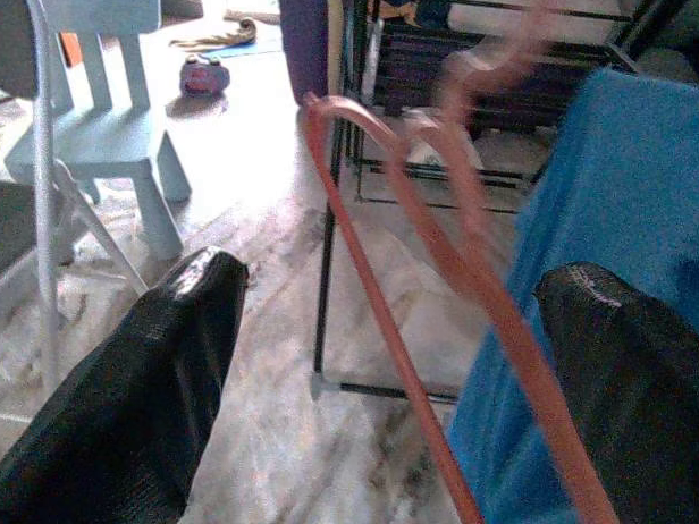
1. How far does the point at (175, 363) lie from the point of view of this shot in inches?
Its depth is about 2.6 inches.
2. The point at (545, 305) and the small blue chair at (111, 91): distance in inches?
Best guess: 47.5 inches.
3. Range to the small blue chair at (111, 91) in inches?
The camera is 41.9 inches from the small blue chair at (111, 91).
4. What's the camera's distance to the point at (279, 278) in inches?
Approximately 42.4 inches.
5. Find the depth of the point at (141, 60). Report lengths in inches.
40.0 inches from the camera.
6. i need the depth for the point at (32, 357)
Report lengths in inches.
Roughly 35.3 inches from the viewpoint.
